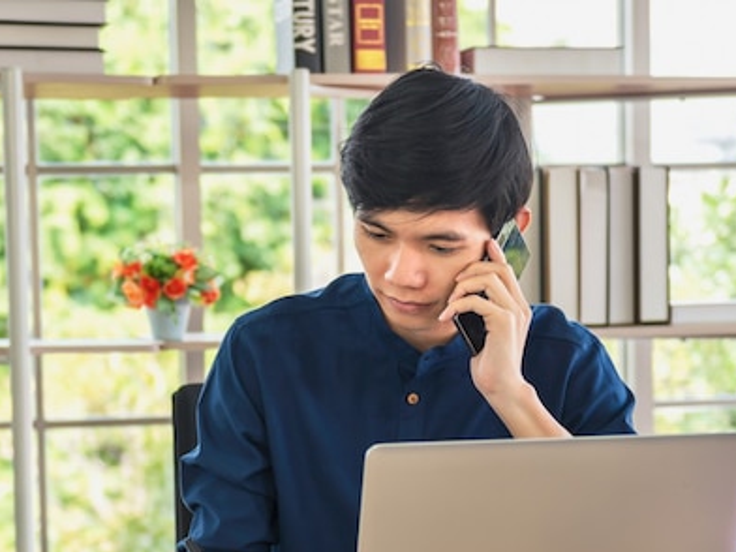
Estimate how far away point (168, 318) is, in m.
3.055
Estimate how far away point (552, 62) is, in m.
3.094
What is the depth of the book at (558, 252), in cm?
316.2
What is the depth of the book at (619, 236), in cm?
319.5
